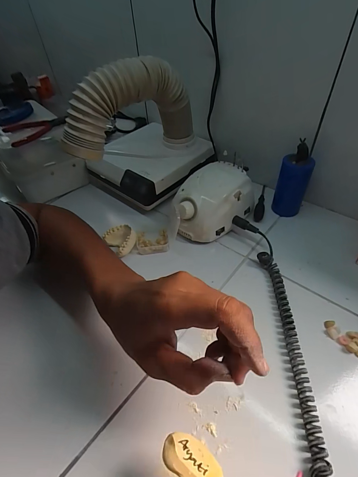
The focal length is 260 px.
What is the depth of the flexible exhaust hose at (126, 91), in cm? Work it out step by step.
Edges: (67, 110), (191, 110)
Physical size ≈ 19.1 cm
Size in pixels = 191 - 67 = 124 px
Distance from the camera = focal length × physical size / size in pixels = 260 × 19.1 / 124 = 40.0 cm
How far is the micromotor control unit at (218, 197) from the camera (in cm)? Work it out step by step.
Edges: (172, 201), (254, 201)
Physical size ≈ 14.4 cm
Size in pixels = 254 - 172 = 82 px
Distance from the camera = focal length × physical size / size in pixels = 260 × 14.4 / 82 = 45.7 cm
